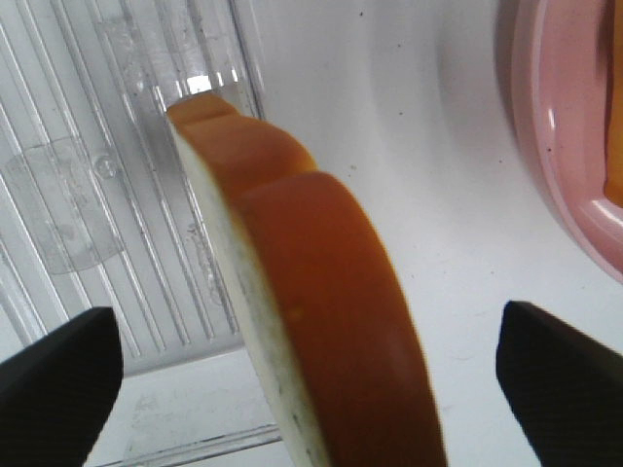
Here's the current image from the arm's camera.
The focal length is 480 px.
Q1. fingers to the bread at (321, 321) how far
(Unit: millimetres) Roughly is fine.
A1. Distance is 57 mm.

